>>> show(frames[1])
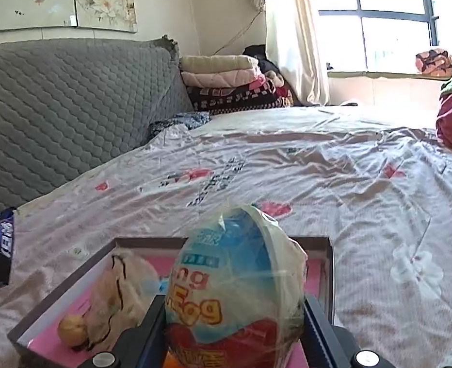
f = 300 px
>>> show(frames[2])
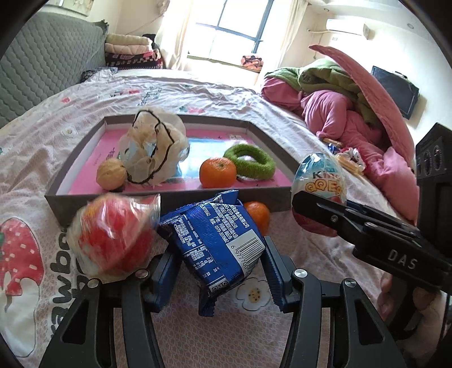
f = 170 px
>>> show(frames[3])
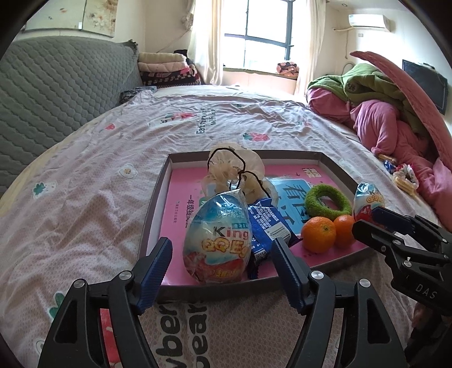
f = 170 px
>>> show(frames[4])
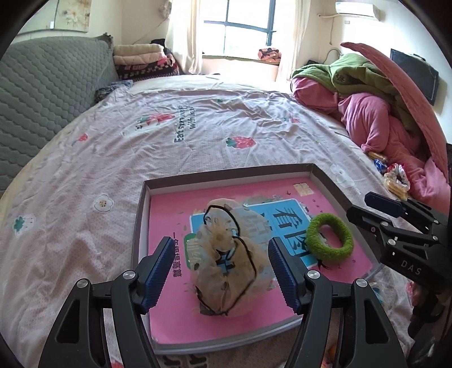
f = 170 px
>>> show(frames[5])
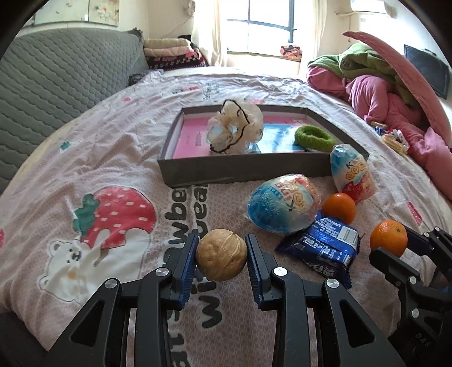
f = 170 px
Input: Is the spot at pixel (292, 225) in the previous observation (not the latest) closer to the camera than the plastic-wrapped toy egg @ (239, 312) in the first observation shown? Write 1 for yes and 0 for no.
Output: 0
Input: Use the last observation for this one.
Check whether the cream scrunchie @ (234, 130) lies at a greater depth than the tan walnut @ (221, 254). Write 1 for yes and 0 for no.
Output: 1
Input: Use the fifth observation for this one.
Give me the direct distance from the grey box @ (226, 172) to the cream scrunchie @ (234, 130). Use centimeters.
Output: 7.7 cm
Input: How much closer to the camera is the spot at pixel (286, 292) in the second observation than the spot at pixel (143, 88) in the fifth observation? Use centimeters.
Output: 55.5 cm
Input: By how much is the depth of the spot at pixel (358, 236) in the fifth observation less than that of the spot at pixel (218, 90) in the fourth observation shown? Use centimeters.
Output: 57.4 cm
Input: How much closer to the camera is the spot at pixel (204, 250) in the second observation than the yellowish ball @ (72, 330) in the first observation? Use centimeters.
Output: 14.2 cm
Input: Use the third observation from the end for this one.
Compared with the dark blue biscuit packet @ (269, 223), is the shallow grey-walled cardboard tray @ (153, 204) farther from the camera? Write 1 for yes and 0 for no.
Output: 1
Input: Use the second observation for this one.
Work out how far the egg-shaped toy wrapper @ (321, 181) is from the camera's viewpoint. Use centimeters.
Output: 12.2 cm
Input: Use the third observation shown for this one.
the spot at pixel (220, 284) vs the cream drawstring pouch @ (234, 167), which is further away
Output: the cream drawstring pouch @ (234, 167)
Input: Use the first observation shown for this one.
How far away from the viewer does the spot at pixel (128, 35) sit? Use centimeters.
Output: 171.8 cm
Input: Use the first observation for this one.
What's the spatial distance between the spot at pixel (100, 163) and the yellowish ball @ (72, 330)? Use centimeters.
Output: 98.1 cm
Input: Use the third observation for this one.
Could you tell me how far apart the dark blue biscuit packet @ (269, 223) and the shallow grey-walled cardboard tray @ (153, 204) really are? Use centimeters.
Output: 12.9 cm
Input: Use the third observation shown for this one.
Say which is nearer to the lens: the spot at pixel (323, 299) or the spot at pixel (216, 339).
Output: the spot at pixel (323, 299)
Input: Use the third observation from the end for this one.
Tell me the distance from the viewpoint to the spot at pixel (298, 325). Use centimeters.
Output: 11.0 cm
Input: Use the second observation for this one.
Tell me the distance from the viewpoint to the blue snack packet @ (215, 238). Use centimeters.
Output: 9.9 cm
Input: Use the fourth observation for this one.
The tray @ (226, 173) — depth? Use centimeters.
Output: 27.3 cm
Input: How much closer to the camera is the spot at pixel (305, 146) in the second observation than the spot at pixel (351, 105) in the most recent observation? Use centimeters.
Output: 19.0 cm
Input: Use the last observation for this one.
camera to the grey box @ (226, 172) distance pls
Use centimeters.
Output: 19.5 cm
